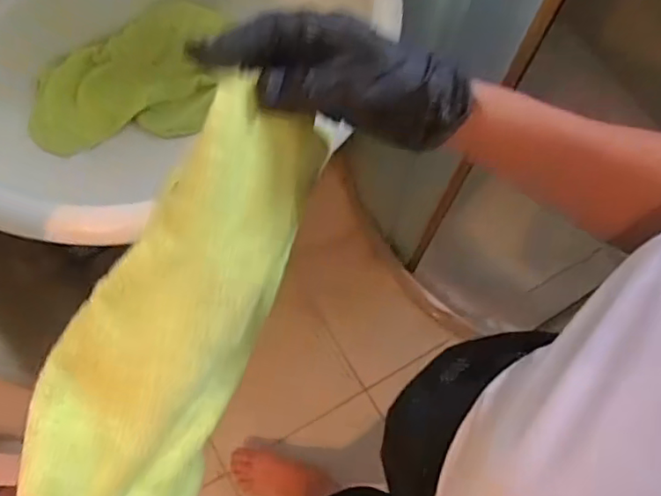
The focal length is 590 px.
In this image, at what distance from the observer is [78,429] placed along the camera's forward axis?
333 millimetres

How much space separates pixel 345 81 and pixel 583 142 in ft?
0.509

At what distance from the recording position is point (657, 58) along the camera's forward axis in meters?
1.419

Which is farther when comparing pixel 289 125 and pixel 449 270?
pixel 449 270

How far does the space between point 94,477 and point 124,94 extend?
513 millimetres

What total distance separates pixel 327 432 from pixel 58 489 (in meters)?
0.961

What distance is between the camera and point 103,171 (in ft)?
2.231

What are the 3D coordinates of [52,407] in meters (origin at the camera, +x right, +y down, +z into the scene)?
(-0.158, 0.091, 0.328)

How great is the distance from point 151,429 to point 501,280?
1082mm

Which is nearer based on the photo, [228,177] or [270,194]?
[228,177]

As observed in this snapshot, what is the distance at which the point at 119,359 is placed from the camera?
335 mm

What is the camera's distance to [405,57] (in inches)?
13.57

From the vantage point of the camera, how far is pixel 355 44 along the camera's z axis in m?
0.335

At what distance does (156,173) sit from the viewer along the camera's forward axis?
699 millimetres

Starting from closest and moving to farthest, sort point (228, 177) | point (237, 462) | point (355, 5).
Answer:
point (228, 177) → point (355, 5) → point (237, 462)

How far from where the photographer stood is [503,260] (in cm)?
130.0

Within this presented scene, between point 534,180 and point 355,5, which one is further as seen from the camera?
point 355,5

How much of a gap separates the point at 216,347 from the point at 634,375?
0.780ft

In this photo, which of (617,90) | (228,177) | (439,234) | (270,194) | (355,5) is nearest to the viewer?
(228,177)

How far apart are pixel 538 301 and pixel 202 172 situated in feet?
3.740

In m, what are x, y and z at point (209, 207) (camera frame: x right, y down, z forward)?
(-0.066, -0.022, 0.324)

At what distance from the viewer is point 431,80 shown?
34.3 cm

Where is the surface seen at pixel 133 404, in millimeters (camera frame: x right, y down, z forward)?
(-117, 93, 345)
